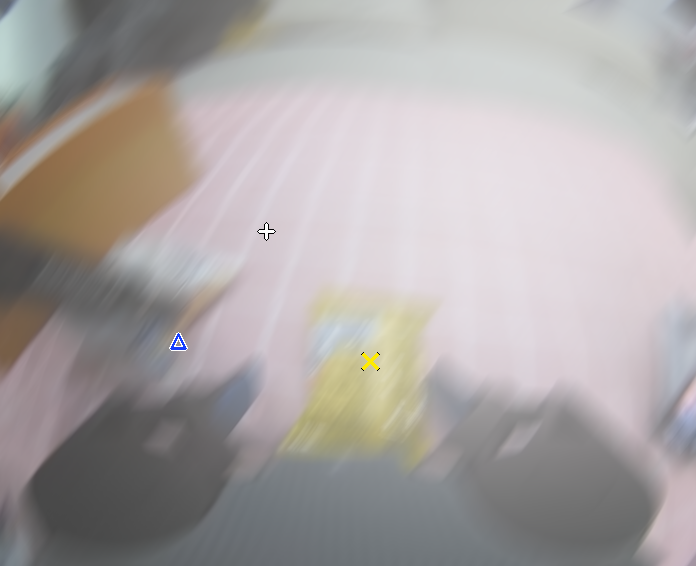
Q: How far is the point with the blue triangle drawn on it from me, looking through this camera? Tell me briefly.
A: 18.7 centimeters or so.
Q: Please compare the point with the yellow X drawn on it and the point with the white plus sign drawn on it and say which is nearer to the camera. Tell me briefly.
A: The point with the yellow X drawn on it, I think.
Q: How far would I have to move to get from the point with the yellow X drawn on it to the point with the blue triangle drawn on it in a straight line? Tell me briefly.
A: Around 12.4 centimeters.
